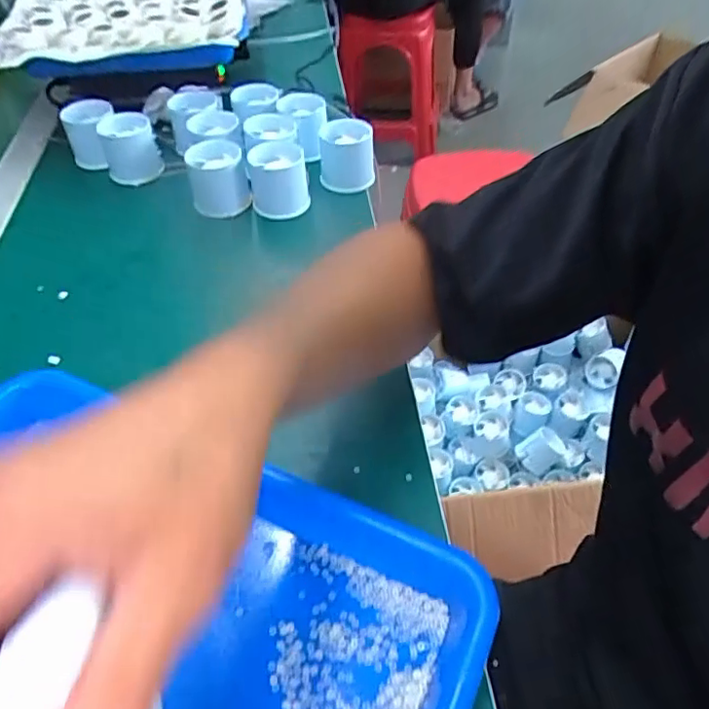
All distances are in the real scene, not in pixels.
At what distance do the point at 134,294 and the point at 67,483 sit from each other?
1.195 feet

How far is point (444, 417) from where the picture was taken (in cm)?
90.0

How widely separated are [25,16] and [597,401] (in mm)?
891

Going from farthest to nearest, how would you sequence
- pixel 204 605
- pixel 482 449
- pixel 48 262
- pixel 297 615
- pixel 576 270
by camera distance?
pixel 482 449, pixel 48 262, pixel 297 615, pixel 576 270, pixel 204 605

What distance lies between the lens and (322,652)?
0.948 ft

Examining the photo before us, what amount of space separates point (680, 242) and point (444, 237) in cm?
12.4

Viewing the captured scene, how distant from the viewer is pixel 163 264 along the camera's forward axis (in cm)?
51.7

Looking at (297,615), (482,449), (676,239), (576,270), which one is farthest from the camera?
(482,449)

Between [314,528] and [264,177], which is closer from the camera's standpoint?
[314,528]

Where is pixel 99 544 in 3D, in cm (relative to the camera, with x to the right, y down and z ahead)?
(-6.5, 4.8, 14.7)

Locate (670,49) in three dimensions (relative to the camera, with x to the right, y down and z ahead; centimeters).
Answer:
(75.3, -72.7, 137.7)

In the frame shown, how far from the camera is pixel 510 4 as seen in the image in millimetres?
1572

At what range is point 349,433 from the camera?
378 mm

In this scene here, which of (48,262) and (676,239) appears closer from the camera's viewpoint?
(676,239)

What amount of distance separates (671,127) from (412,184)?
2.654 feet

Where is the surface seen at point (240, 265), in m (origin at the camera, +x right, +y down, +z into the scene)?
(-0.111, -0.086, 0.559)

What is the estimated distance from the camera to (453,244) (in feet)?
1.039

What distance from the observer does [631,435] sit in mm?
294

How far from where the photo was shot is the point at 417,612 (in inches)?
11.86

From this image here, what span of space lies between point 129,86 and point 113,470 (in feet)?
2.085

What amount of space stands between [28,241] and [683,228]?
519 millimetres

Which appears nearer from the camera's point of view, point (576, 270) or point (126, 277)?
point (576, 270)

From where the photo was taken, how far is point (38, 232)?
53.4cm
